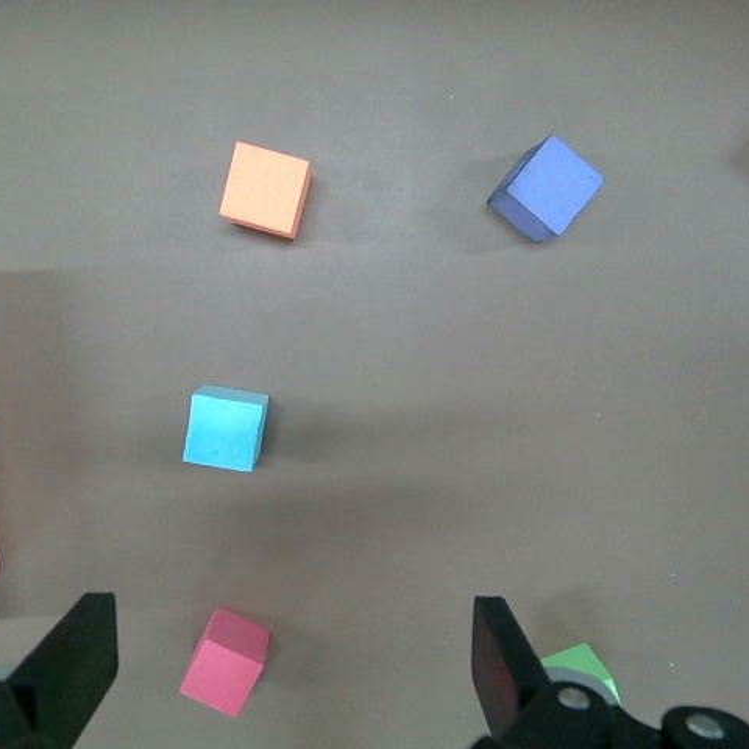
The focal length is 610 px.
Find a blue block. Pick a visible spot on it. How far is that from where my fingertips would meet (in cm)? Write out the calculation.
Where the fingertips would meet: at (297, 610), depth ~ 16.4 cm
Blue block: at (551, 186), depth ~ 49.1 cm
Forward = object depth - fingertip depth = 49.1 - 16.4 = 32.7 cm
Right of the fingertips ~ 18.6 cm
Down from the fingertips ~ -22.1 cm
Distance = sqrt(forward**2 + right**2 + down**2) = sqrt(32.7**2 + 18.6**2 + (-22.1)**2) = 43.6 cm
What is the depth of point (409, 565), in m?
0.601
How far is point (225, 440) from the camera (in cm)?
51.7
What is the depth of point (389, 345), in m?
0.568
